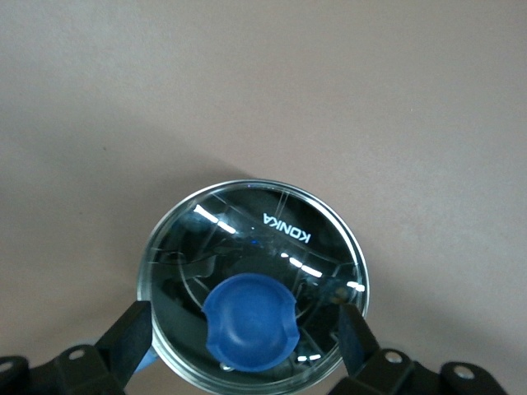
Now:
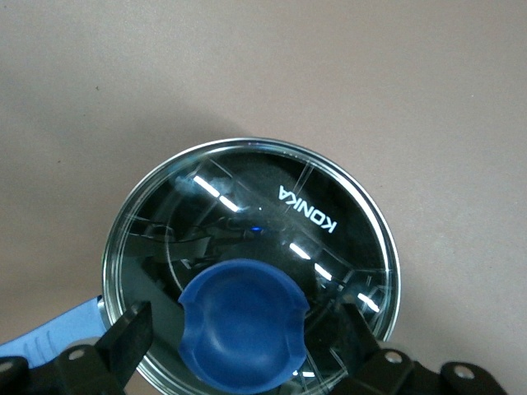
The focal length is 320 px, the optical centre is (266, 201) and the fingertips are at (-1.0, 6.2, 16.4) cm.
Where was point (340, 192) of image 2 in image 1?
[311, 211]
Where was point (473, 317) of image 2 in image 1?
[443, 289]
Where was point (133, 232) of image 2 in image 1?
[154, 261]
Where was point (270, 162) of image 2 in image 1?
[256, 196]
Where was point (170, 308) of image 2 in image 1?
[191, 320]
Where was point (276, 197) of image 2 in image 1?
[262, 221]
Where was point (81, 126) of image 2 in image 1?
[95, 180]
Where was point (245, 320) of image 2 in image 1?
[253, 317]
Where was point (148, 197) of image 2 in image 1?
[166, 235]
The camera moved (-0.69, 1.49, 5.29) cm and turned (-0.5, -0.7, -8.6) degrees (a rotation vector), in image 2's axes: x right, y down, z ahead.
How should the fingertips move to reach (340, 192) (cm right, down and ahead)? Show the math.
Match in image 1: (311, 211)
Lens distortion: small
Corrected for the turn = (311, 211) rotated by (0.5, 0.7, 8.6) degrees = (313, 215)
Parallax in x = 313 − 340 = -27 px
Pixels from centre = 313 − 266 = 47 px
Depth = (focal length × move right − pixels from centre × move ahead) / parallax = (320 × (-0.69) − 47 × 5.29) / (-27) = (-220.8 − 248.63) / (-27) = -469.43 / (-27) = 17.4 cm
Right of the camera = (x − centre x) × depth / focal length = (340 − 266) × 17.4 / 320 = 4.0 cm
Down from the camera = (y − centre y) × depth / focal length = (192 − 201) × 17.4 / 320 = -0.5 cm
From the fingertips = (right, down, depth) − fingertips = (4.0, -0.5, 17.4) − (-1.0, 6.2, 16.4) = (5.0, -6.7, 1.0) cm
Would the fingertips close on that exact spot? no
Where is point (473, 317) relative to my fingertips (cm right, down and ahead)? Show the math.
Match in image 1: (443, 289)
Lens distortion: small
Corrected for the turn = (443, 289) rotated by (0.5, 0.7, 8.6) degrees = (433, 312)
Parallax in x = 433 − 473 = -40 px
Pixels from centre = 433 − 266 = 167 px
Depth = (focal length × move right − pixels from centre × move ahead) / parallax = (320 × (-0.69) − 167 × 5.29) / (-40) = (-220.8 − 883.43) / (-40) = -1104.23 / (-40) = 27.6 cm
Right of the camera ≈ 18.2 cm
Down from the camera ≈ 10.1 cm
From the fingertips = (right, down, depth) − fingertips = (18.2, 10.1, 27.6) − (-1.0, 6.2, 16.4) = (19.2, 3.9, 11.2) cm
Would the fingertips close on that exact spot? no
